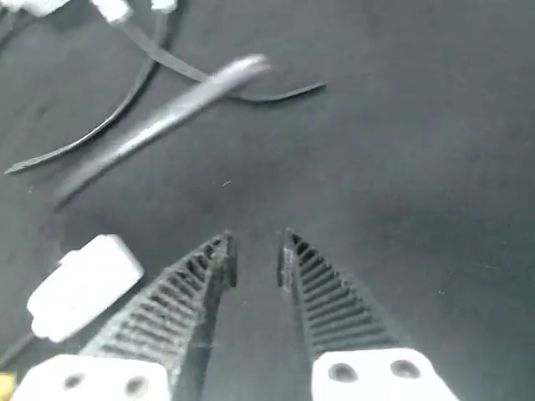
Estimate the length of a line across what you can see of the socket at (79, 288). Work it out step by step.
True size: about 3.4 cm
Edges: (58, 263), (100, 313)
Size in pixels = sqrt((100 - 58)^2 + (313 - 263)^2) = 65 px
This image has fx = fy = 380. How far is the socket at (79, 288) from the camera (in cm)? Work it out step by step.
Distance from the camera = focal length * true size / size in pixels = 380 * 3.4 / 65 = 19.9 cm
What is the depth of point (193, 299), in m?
0.098
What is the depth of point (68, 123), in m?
0.220
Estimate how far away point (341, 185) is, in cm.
20.7
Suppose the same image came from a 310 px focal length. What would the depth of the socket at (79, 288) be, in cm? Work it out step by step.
Distance from the camera = focal length * true size / size in pixels = 310 * 3.4 / 65 = 16.2 cm
